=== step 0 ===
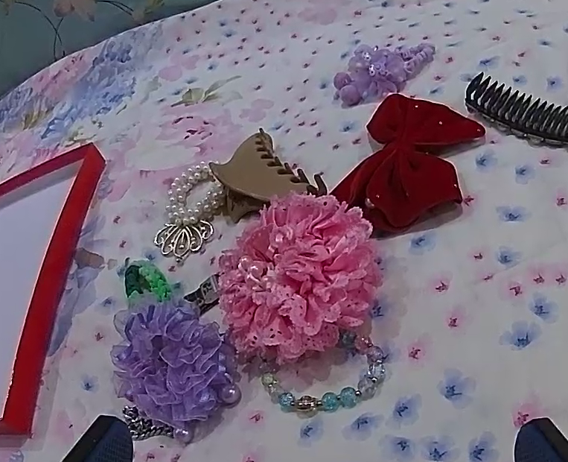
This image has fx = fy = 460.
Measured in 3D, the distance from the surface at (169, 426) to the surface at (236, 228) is 145 millimeters.
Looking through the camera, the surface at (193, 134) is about 435 millimeters away.
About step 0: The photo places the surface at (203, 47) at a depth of 529 millimeters.
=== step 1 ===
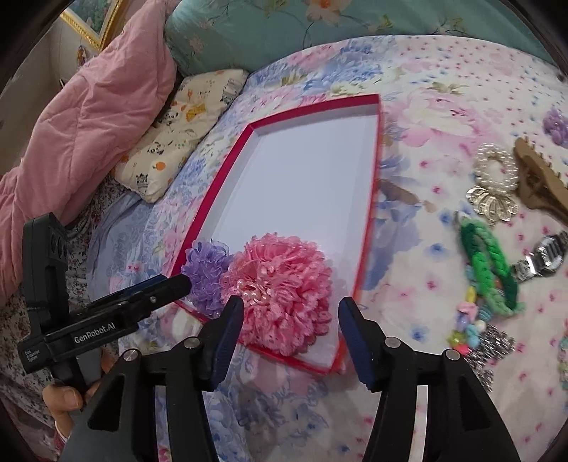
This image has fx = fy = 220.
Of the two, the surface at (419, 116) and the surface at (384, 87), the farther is the surface at (384, 87).
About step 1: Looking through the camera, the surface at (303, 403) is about 133 millimeters away.
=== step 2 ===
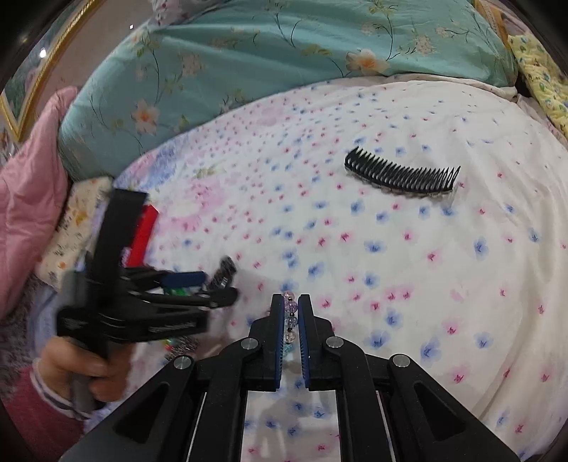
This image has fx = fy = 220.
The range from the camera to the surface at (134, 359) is 210 millimeters.
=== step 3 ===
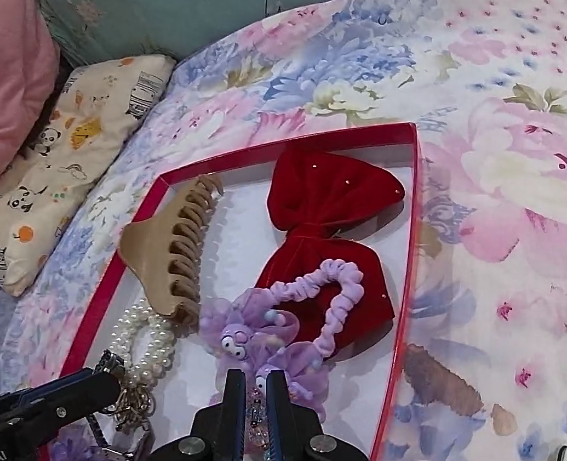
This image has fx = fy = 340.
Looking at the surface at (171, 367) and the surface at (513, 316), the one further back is the surface at (171, 367).
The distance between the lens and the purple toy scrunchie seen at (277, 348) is 129 millimeters.
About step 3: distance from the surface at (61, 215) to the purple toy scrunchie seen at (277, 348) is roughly 410 millimeters
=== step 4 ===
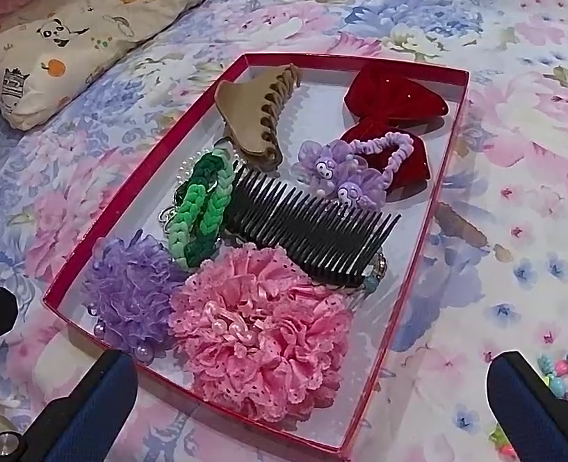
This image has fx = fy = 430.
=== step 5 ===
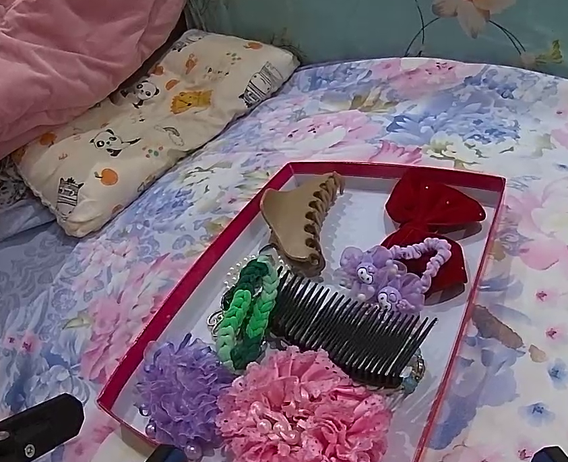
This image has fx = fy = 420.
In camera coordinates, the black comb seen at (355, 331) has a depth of 231 millimeters.
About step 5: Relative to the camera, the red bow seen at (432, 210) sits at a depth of 311 millimeters.
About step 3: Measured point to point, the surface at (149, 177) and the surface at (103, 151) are 169 millimeters apart.
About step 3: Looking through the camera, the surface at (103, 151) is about 449 millimeters away.
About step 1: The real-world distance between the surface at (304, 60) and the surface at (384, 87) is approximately 217 millimeters.
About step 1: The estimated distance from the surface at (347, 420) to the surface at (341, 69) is 493 millimeters.
